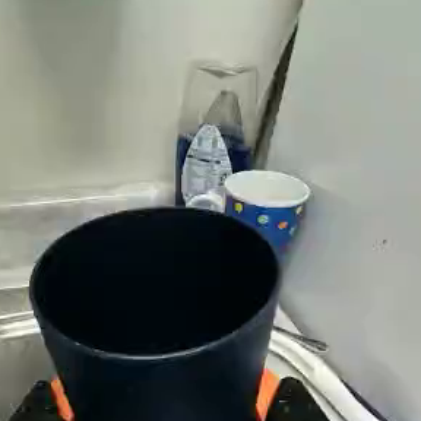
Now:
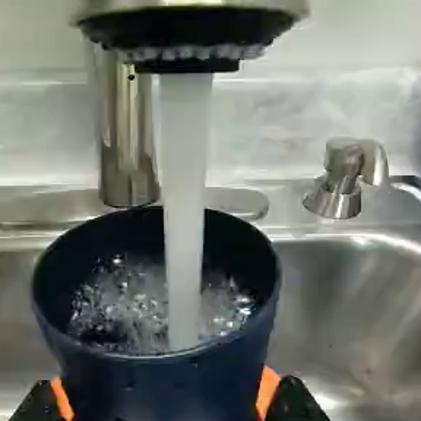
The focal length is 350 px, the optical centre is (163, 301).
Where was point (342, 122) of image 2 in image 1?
hidden
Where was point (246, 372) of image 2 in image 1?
on the gripper
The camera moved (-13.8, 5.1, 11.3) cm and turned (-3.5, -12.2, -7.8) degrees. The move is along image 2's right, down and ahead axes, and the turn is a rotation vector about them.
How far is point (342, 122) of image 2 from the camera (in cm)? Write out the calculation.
Match in image 1: hidden, so can't triangulate
Depth by eye ≈ 36.1 cm
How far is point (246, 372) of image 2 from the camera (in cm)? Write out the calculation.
Match in image 1: it moves with the camera, so can't triangulate
Depth by eye ≈ 9.1 cm
